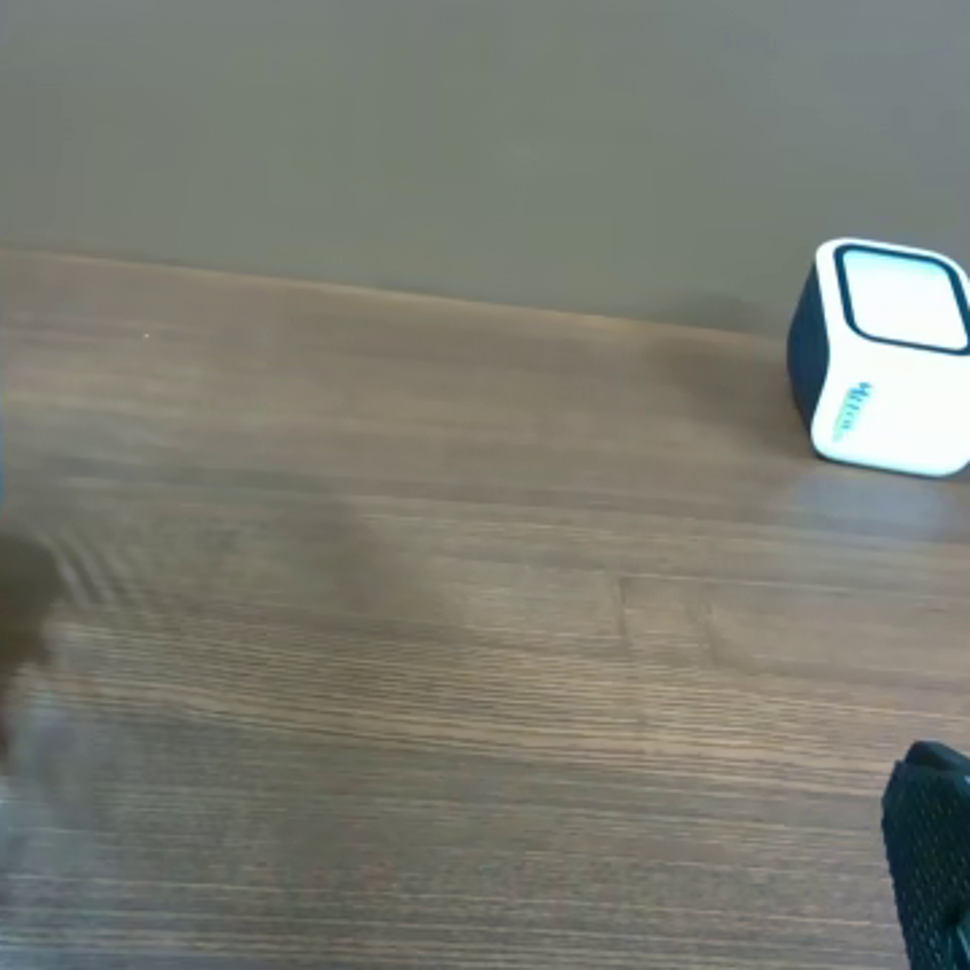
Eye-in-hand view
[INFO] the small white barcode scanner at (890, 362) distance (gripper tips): 432 mm.
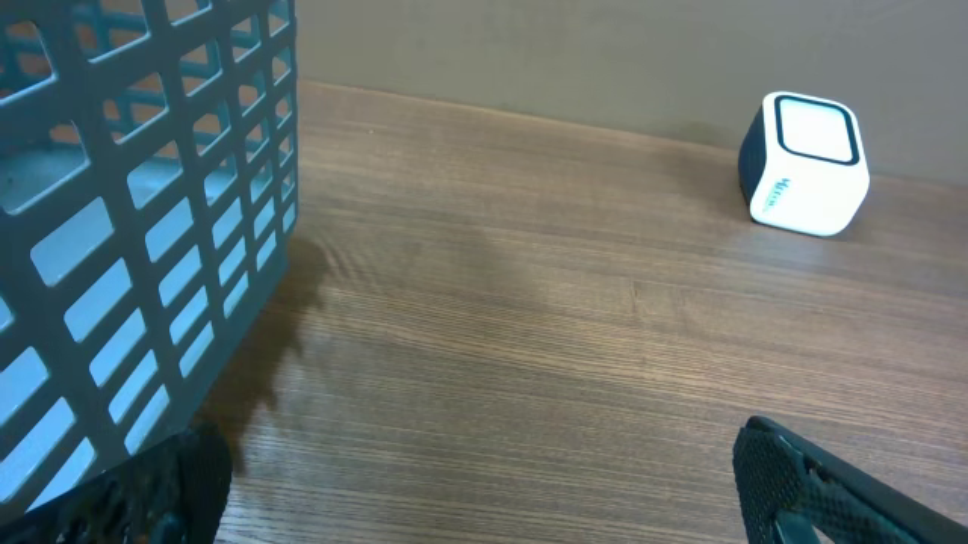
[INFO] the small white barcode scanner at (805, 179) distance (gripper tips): 447 mm.
